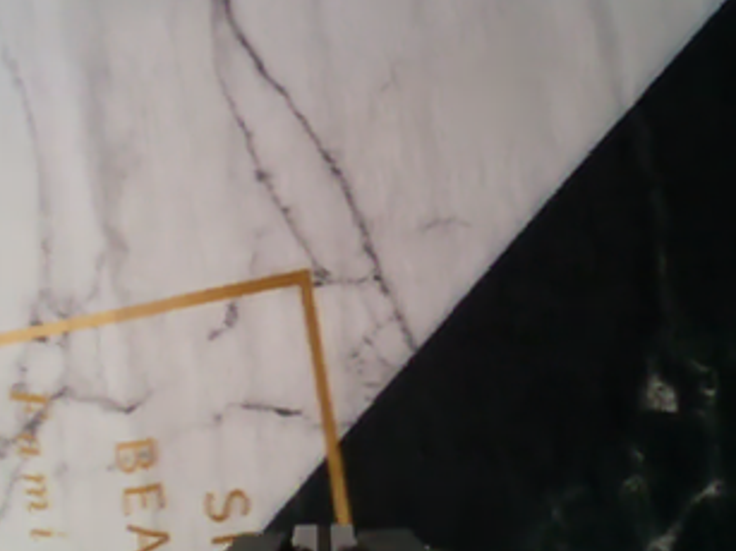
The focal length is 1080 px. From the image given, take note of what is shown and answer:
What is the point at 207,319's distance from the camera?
17.30 inches

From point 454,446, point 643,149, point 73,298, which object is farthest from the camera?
point 73,298

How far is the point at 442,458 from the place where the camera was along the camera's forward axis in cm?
42.2

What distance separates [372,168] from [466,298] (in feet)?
0.20

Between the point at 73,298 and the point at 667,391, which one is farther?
the point at 73,298

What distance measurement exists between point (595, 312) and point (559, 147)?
63mm

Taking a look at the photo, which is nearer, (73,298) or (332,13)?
(332,13)

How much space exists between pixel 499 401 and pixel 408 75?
0.13 m

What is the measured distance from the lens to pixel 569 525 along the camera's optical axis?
413 mm

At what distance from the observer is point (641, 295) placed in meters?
0.40

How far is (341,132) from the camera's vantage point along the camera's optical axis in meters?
0.42

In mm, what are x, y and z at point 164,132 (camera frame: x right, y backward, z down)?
(-83, -435, -58)

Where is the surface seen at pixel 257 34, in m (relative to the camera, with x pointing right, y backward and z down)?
(-0.043, -0.422, -0.095)

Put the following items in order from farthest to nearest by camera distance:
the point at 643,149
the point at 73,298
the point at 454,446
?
the point at 73,298, the point at 454,446, the point at 643,149

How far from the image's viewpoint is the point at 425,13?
40.7cm

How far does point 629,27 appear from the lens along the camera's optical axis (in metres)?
0.39

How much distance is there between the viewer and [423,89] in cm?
41.0

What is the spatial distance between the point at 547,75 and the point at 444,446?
147 mm

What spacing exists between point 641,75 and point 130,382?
0.24m

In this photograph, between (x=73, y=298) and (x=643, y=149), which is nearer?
(x=643, y=149)

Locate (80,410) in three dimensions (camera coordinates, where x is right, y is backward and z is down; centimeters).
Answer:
(-12.2, -45.7, 5.7)

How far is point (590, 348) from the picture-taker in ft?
1.33

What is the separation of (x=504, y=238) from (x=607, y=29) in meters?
0.08
